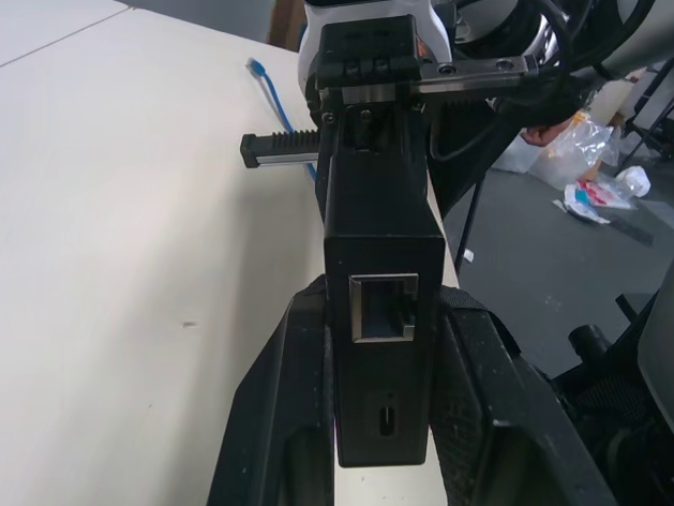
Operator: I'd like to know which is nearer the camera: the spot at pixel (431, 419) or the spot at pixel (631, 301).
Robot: The spot at pixel (431, 419)
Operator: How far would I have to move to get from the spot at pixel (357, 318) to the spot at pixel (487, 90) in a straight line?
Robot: 116 mm
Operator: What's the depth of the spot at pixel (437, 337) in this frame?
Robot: 77 mm
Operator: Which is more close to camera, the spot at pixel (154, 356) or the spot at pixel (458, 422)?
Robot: The spot at pixel (458, 422)
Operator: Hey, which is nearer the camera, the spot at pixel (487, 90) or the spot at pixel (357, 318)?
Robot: The spot at pixel (357, 318)
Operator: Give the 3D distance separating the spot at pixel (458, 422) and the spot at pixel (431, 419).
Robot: 17 mm
